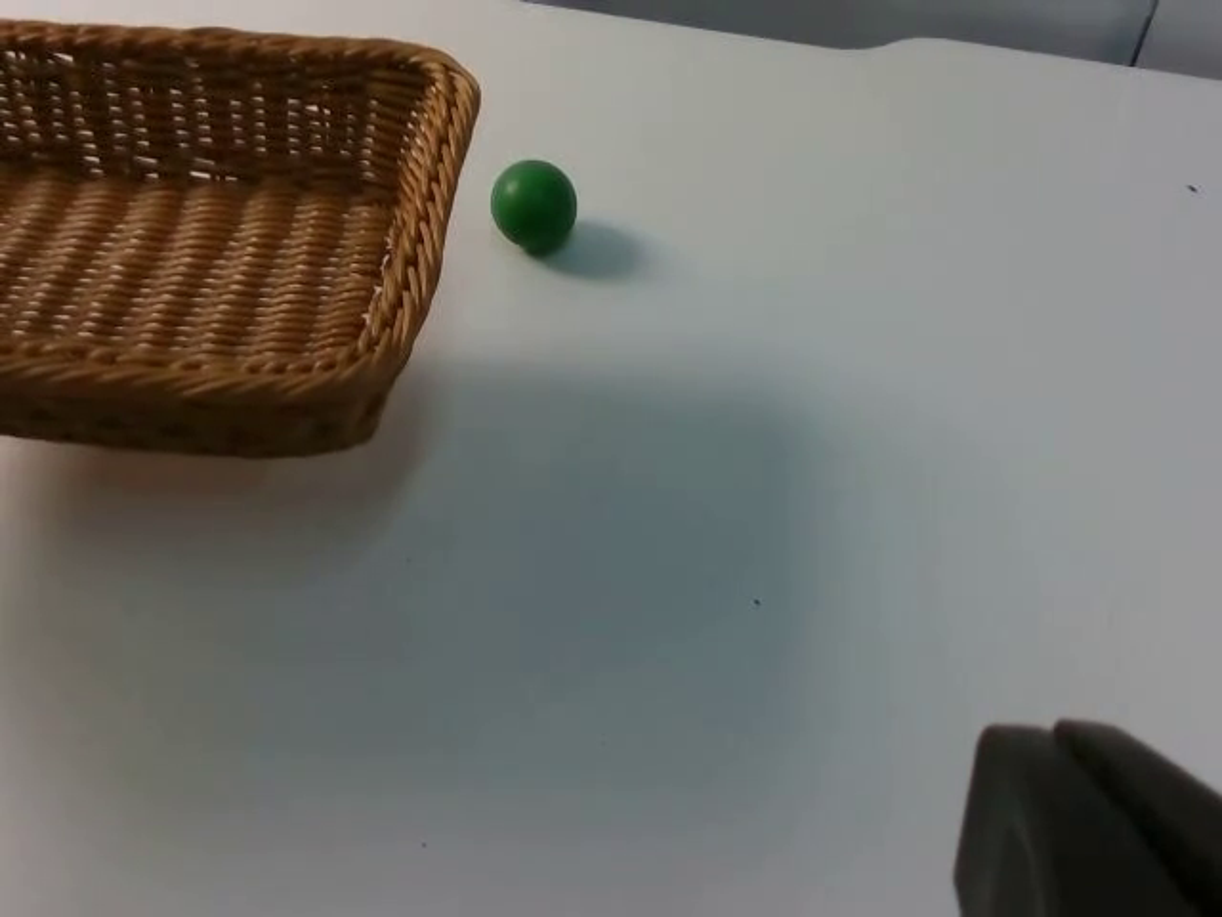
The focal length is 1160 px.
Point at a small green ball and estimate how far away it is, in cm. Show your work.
Pixel: (531, 203)
Opposite edges: (499, 178), (571, 232)
Apparent size = √((571 - 499)² + (232 - 178)²) = 90 px
True size ≈ 4.3 cm
Depth = focal length × true size / apparent size = 1160 × 4.3 / 90 = 55.4 cm
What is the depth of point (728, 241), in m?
0.604
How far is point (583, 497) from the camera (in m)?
0.493
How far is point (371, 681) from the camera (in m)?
0.435
